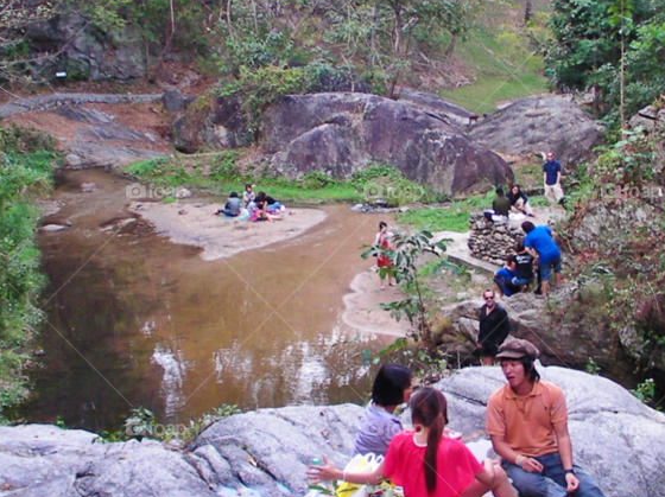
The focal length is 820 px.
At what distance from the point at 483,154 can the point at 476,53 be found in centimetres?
1704

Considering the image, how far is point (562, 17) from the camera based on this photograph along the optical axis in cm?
1984

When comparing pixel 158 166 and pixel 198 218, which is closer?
pixel 198 218

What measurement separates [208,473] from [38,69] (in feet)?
89.8

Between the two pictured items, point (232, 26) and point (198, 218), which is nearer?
point (198, 218)

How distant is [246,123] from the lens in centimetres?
2317

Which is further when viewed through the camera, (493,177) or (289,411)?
(493,177)

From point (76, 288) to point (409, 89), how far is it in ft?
57.3

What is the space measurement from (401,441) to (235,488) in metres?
1.81

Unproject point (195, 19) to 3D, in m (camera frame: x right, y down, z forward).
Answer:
(-5.37, -9.00, 32.74)

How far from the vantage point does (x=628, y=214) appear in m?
9.57

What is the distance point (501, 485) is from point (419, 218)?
1291cm

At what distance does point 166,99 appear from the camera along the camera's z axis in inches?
1143

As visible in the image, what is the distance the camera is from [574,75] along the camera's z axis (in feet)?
66.4

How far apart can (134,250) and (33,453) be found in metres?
9.04

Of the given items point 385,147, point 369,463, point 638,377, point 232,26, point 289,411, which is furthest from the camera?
point 232,26

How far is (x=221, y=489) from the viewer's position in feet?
17.0

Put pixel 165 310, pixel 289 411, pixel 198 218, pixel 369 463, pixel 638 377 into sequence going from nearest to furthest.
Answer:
pixel 369 463 < pixel 289 411 < pixel 638 377 < pixel 165 310 < pixel 198 218

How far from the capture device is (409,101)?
23.7 m

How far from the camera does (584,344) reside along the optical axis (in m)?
8.82

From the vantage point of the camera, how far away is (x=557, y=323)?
9.10m

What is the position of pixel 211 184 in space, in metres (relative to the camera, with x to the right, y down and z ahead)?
(-3.05, -1.62, 21.06)

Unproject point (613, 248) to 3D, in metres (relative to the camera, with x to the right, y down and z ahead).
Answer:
(3.28, 0.00, 9.43)
